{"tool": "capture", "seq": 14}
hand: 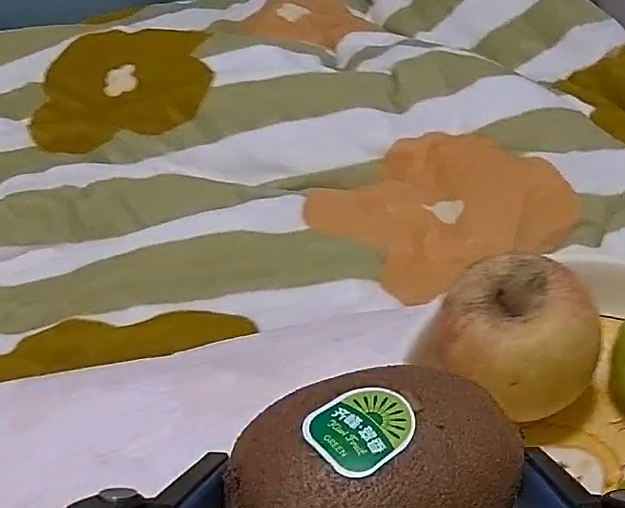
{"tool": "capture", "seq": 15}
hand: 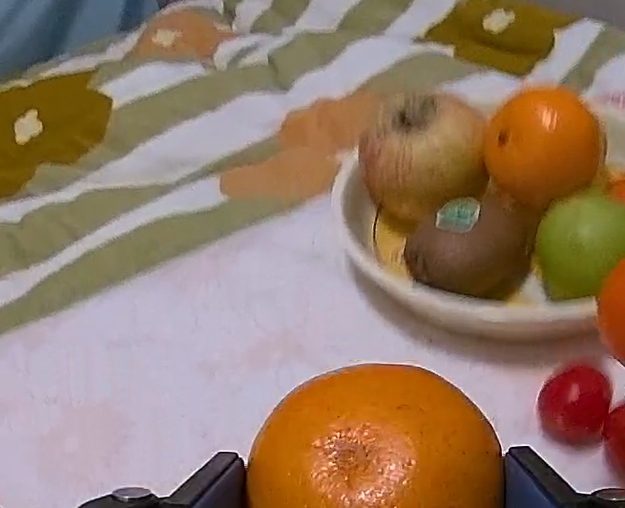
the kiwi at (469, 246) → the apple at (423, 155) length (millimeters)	58
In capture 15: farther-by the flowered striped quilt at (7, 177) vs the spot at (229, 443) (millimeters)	590
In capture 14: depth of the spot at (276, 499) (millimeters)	124
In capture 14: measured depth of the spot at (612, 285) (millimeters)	337
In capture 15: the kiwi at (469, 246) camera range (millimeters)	315
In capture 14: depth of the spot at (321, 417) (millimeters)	131
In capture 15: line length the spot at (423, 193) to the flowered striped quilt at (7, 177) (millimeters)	717
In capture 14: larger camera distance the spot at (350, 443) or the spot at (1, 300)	spot at (1, 300)
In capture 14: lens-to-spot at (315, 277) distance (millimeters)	651
